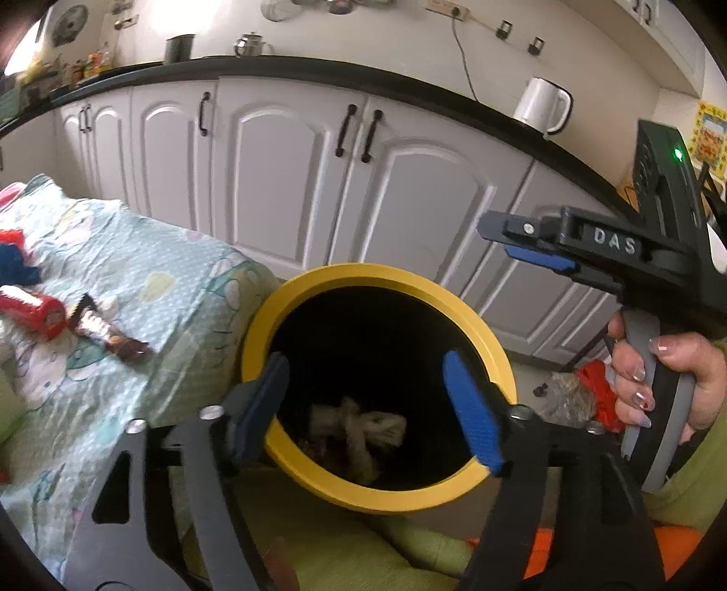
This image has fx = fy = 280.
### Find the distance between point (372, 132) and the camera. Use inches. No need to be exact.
21 inches

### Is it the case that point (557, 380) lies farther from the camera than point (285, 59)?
Yep

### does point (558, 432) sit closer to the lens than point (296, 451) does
Yep

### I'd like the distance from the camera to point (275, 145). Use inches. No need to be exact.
23 inches

